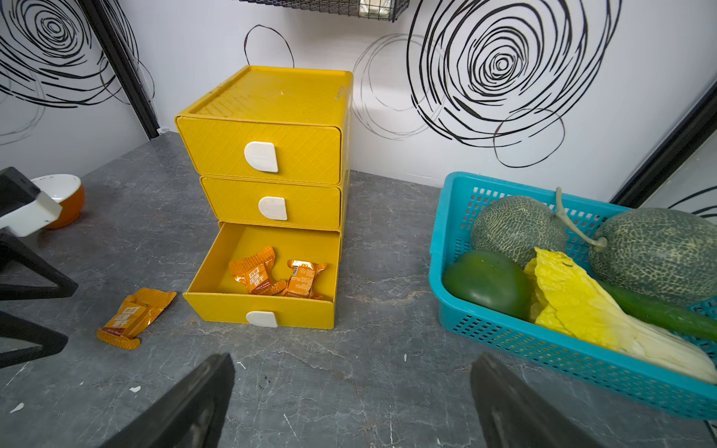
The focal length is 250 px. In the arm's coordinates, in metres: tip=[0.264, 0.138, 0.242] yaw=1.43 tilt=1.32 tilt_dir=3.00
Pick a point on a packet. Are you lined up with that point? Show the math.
Packet: pixel (143, 305)
Going straight down, the gripper lands: below the picture
Error right in the picture ≈ -0.295 m
Error up in the picture ≈ 0.153 m
Picture right, in the arm's axes = (cos(yaw), sin(yaw)) = (cos(1.43), sin(1.43)) = (0.140, 0.990)
Picture up, in the arm's axes = (-sin(yaw), cos(yaw)) = (-0.990, 0.140)
Move = error right · picture right + error up · picture up = -0.295 · (0.140, 0.990) + 0.153 · (-0.990, 0.140) = (-0.193, -0.271) m
New position = tip + move = (0.264, 0.138) + (-0.193, -0.271) = (0.071, -0.133) m
Distance to move = √((-0.193)² + (-0.271)²) = 0.333 m
Lined up (within 0.02 m)? 0.333 ≥ 0.02, so no
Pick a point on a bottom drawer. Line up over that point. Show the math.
Bottom drawer: pixel (217, 297)
Going straight down, the gripper lands: below the picture
Error right in the picture ≈ -0.165 m
Error up in the picture ≈ 0.135 m
Picture right, in the arm's axes = (cos(yaw), sin(yaw)) = (cos(1.43), sin(1.43)) = (0.140, 0.990)
Picture up, in the arm's axes = (-sin(yaw), cos(yaw)) = (-0.990, 0.140)
Move = error right · picture right + error up · picture up = -0.165 · (0.140, 0.990) + 0.135 · (-0.990, 0.140) = (-0.157, -0.144) m
New position = tip + move = (0.264, 0.138) + (-0.157, -0.144) = (0.107, -0.006) m
Distance to move = √((-0.157)² + (-0.144)²) = 0.213 m
Lined up already (within 0.02 m)? 0.213 ≥ 0.02, so no
